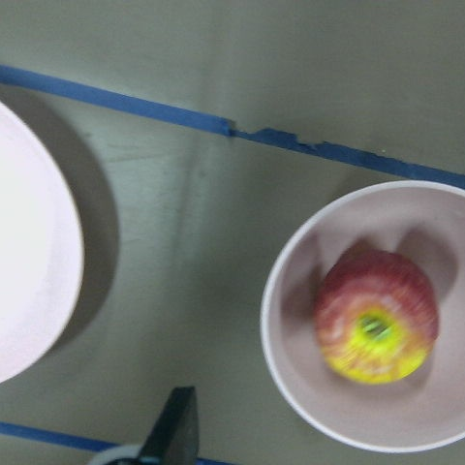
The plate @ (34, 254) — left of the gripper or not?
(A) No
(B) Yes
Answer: B
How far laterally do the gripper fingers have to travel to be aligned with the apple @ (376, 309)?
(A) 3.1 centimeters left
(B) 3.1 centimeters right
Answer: B
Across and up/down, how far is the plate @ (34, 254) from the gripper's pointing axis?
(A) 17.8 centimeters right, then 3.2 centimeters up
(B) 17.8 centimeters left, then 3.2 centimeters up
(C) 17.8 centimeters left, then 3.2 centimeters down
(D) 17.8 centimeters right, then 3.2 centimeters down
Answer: B
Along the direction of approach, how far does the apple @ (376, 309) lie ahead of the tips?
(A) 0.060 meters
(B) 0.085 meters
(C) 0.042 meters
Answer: B
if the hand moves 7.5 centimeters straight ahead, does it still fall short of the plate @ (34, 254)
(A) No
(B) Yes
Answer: B
